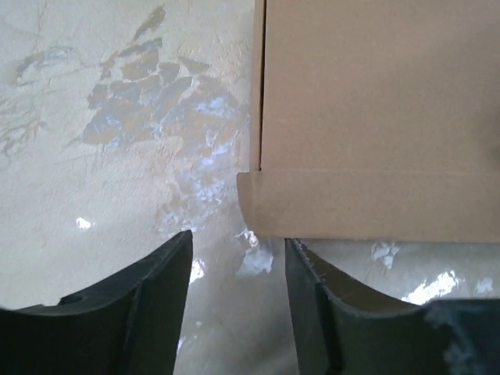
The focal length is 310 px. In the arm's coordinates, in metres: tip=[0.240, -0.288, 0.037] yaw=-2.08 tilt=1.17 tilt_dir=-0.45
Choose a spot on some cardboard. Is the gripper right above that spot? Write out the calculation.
Cardboard: pixel (376, 141)
Going straight down, the gripper lands at: (245, 247)
Error right in the picture ≈ 0.068 m
Error up in the picture ≈ 0.046 m
Picture right, in the arm's axes = (cos(yaw), sin(yaw)) = (cos(-2.08), sin(-2.08)) = (-0.487, -0.873)
Picture up, in the arm's axes = (-sin(yaw), cos(yaw)) = (0.873, -0.487)
Move = error right × picture right + error up × picture up = 0.068 × (-0.487, -0.873) + 0.046 × (0.873, -0.487) = (0.007, -0.082) m
Target = tip + move = (0.240, -0.288) + (0.007, -0.082) = (0.247, -0.370) m
Distance to move = √(0.007² + (-0.082)²) = 0.082 m
Lined up (within 0.02 m)? 0.082 ≥ 0.02, so no
